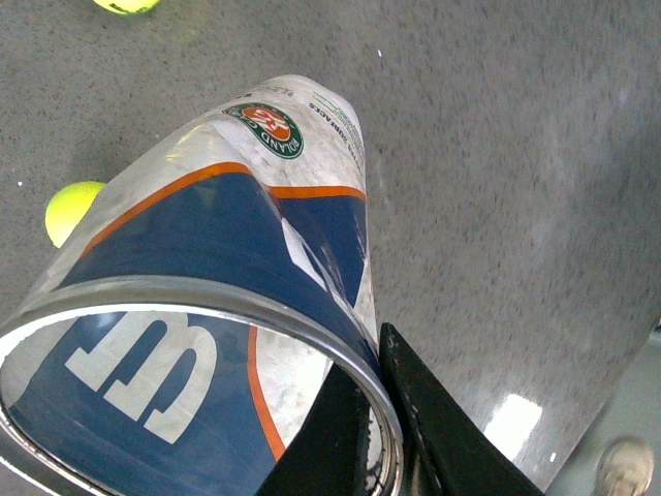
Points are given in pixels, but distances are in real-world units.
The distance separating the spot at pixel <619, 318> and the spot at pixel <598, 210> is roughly 0.087 m.
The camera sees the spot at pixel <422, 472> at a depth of 0.064 m.
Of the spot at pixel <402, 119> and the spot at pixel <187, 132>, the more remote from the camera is the spot at pixel <402, 119>.
